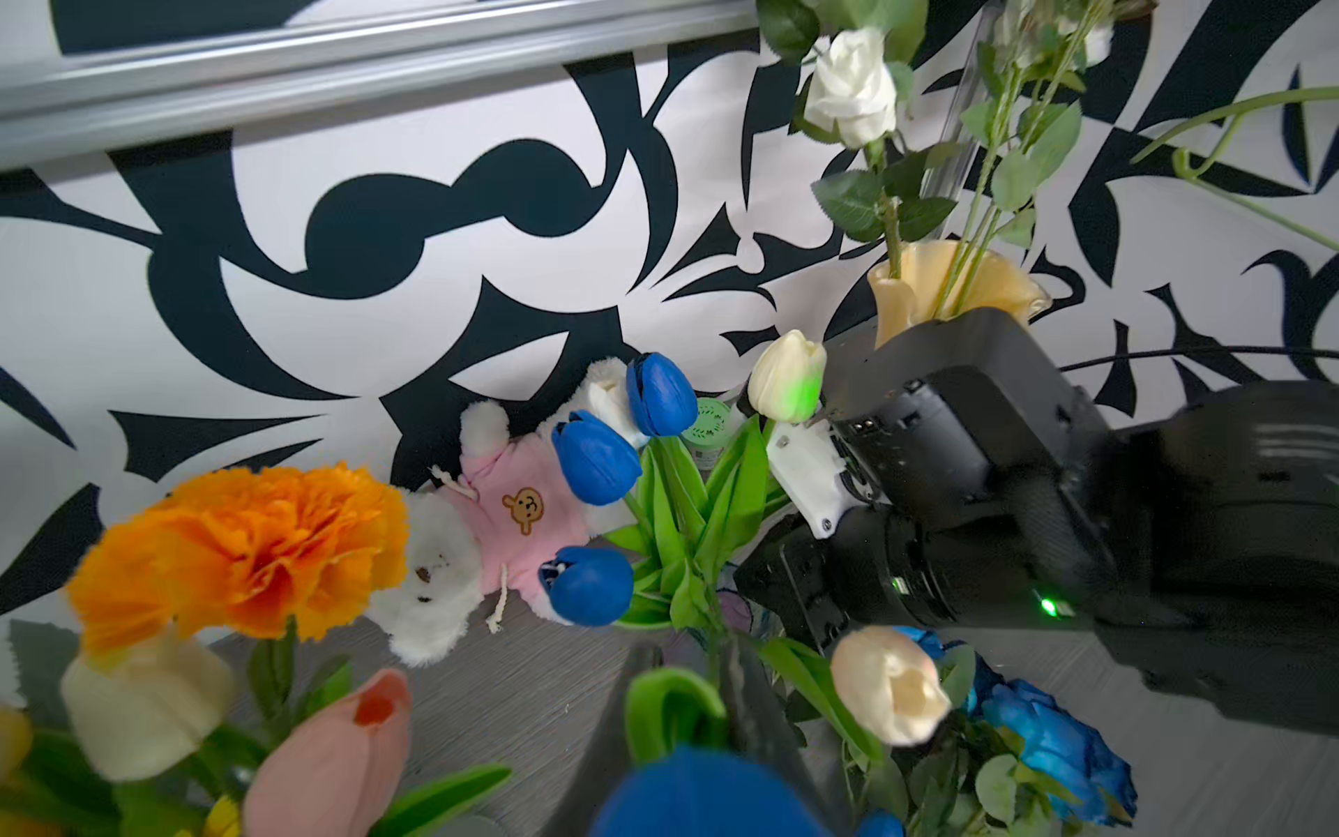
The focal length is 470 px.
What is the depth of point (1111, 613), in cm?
13.4
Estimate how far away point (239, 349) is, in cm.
33.3
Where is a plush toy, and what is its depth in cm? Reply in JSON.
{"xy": [494, 508], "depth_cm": 43.1}
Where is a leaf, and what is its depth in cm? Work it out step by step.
Position in the image: (671, 701)
Opposite edges: (624, 721), (724, 704)
Size in the image = √((724 - 624)² + (721 - 704)²) = 101 px
Real size ≈ 1.5 cm
Distance from the camera = focal length × real size / size in the image = 470 × 1.5 / 101 = 7.0 cm
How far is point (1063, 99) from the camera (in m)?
0.513
